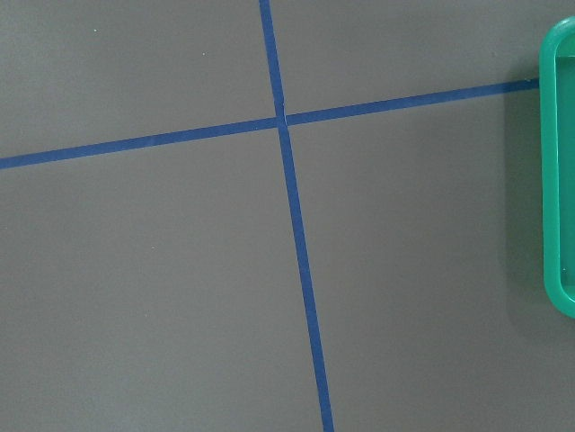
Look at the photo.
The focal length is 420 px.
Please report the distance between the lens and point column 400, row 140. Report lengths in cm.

39.5 centimetres

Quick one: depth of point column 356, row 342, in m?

0.399 metres

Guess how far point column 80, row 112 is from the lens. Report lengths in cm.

39.7 centimetres

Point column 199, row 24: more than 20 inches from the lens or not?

no

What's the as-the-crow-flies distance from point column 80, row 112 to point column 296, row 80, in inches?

8.2 inches

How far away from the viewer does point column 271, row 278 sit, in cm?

39.8 centimetres

